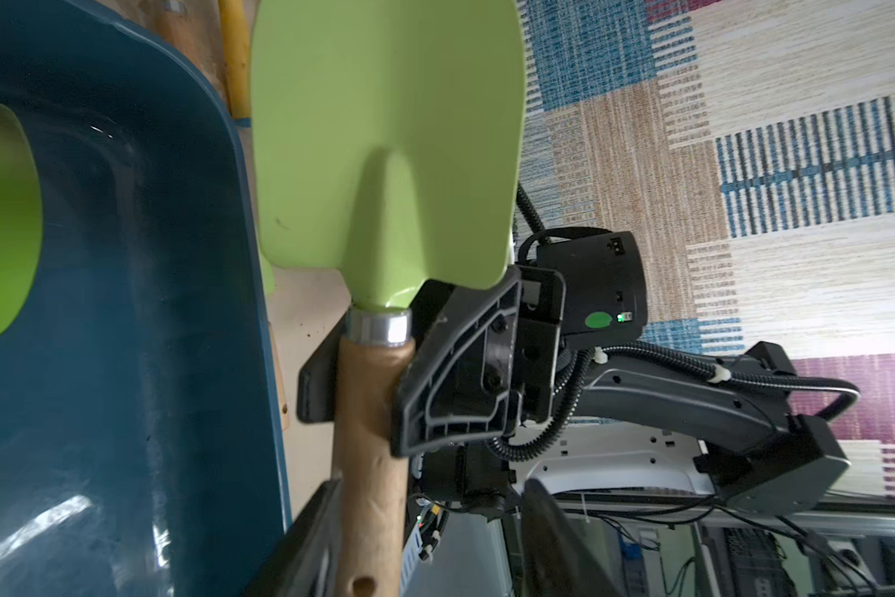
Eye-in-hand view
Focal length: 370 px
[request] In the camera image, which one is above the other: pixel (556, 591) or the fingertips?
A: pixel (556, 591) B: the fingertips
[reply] B
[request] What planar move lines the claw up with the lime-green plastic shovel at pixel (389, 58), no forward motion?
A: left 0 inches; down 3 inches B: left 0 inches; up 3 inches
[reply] B
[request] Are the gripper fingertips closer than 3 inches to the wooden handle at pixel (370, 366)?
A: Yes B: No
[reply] A
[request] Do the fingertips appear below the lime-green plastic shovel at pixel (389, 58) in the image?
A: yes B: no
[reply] A
